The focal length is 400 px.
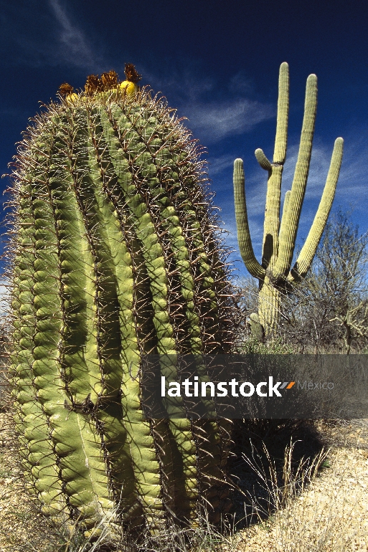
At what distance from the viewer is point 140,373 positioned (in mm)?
2109

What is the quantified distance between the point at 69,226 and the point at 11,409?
120 cm

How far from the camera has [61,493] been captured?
2138mm

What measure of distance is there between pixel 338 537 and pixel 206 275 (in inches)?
66.1

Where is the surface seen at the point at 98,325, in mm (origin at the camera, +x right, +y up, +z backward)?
(-452, -261, -2105)

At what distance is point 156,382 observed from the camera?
2.18 m

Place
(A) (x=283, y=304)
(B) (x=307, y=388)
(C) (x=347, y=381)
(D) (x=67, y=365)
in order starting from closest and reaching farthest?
(D) (x=67, y=365)
(B) (x=307, y=388)
(C) (x=347, y=381)
(A) (x=283, y=304)

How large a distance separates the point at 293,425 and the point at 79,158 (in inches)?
140

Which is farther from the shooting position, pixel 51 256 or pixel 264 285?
pixel 264 285

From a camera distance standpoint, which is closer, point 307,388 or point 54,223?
point 54,223

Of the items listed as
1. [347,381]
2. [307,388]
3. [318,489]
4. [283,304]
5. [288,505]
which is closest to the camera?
[288,505]

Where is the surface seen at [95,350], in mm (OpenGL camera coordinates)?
(-471, -397, -2114)

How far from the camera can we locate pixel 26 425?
2.24m

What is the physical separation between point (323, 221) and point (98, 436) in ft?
32.3

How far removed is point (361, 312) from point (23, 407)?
10.2 metres

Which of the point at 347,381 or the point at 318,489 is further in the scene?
the point at 347,381

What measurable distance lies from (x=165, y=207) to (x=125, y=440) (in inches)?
52.4

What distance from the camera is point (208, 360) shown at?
2.33m

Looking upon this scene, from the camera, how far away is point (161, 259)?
225 cm

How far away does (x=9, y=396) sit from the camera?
2.46m

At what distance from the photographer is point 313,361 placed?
7.02m

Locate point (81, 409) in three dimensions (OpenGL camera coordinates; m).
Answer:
(-0.54, -0.70, -2.08)

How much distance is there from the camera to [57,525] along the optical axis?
218cm
